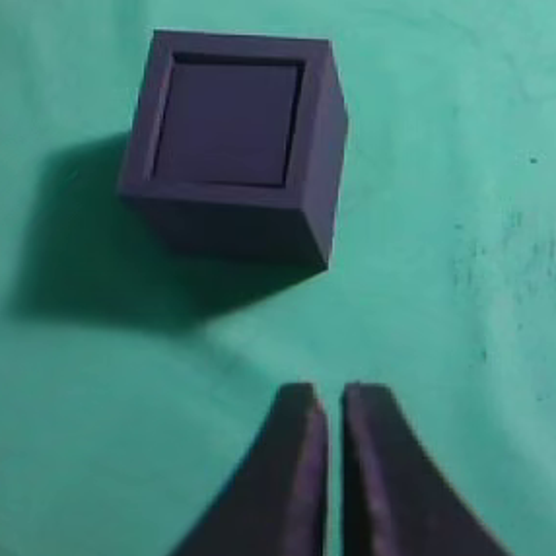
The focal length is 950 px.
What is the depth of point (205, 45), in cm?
41.7
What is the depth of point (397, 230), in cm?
46.0
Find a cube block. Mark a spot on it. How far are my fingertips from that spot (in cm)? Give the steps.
Where the fingertips would meet: pixel (323, 376), depth: about 12.1 cm
Cube block: pixel (228, 121), depth: about 40.4 cm
Ahead = object depth - fingertip depth = 40.4 - 12.1 = 28.3 cm
Right of the fingertips: about -4.3 cm
Down from the fingertips: about -4.9 cm
Distance = sqrt(ahead^2 + right^2 + down^2) = sqrt(28.3^2 + (-4.3)^2 + (-4.9)^2) = 29.0 cm
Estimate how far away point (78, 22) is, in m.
0.533
